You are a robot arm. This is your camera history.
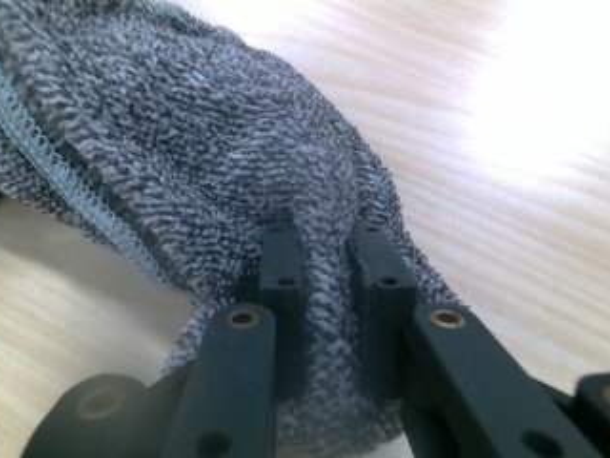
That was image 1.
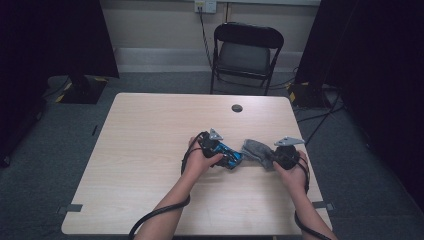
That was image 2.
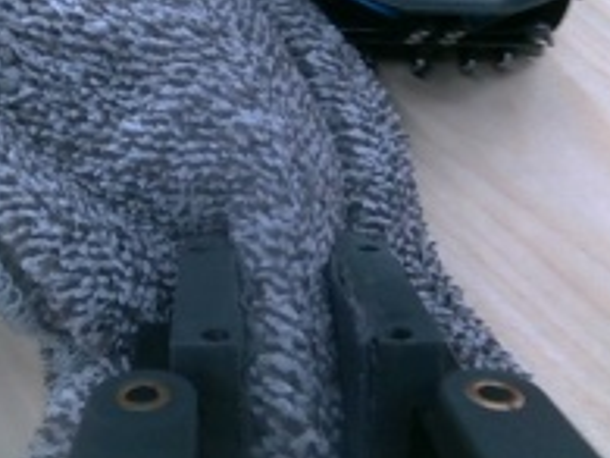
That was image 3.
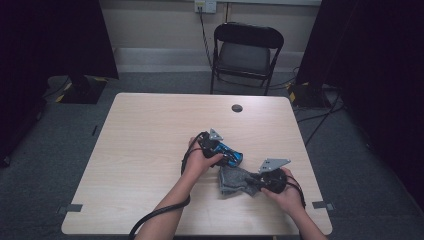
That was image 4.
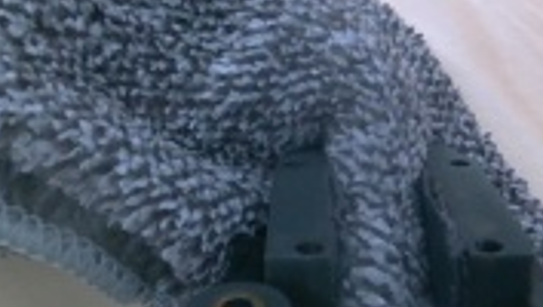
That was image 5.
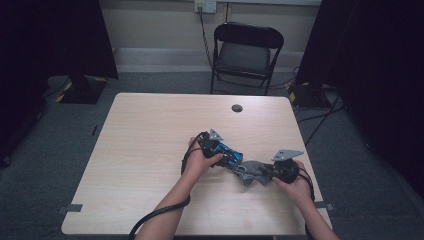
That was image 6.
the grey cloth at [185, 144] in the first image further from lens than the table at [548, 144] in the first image No.
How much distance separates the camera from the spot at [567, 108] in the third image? 15.9 cm.
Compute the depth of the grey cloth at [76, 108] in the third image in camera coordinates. 9.3 cm.
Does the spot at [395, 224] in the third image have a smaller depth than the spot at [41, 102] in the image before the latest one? No.
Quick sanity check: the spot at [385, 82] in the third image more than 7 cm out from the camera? Yes.
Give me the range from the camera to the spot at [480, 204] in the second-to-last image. 8.0 cm.
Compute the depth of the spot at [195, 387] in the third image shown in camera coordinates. 7.0 cm.
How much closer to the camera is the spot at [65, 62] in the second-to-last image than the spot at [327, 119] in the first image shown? 3.3 cm.
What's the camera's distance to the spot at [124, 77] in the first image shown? 9.3 cm.
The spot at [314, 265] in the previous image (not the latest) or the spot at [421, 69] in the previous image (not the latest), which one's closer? The spot at [314, 265] in the previous image (not the latest).
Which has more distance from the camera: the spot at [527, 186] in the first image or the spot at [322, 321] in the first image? The spot at [527, 186] in the first image.
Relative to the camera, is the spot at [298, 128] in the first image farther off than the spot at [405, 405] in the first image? Yes.
